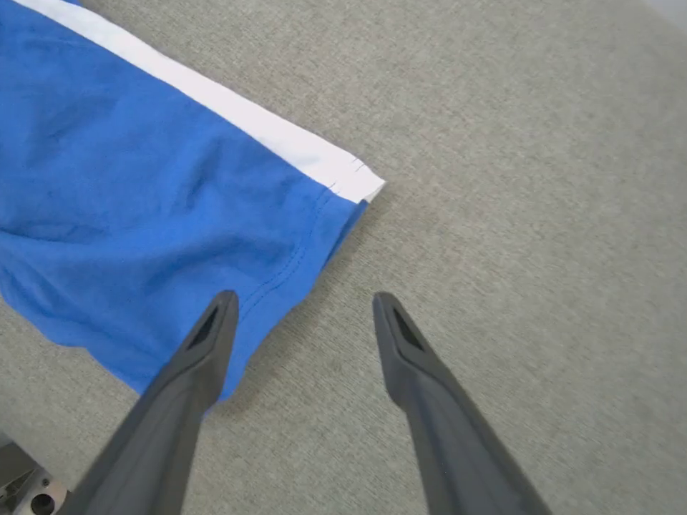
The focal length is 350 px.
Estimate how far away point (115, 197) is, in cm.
18.1
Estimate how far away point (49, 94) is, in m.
0.180
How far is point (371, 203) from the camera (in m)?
0.192
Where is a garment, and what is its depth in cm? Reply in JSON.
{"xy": [137, 195], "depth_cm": 18.1}
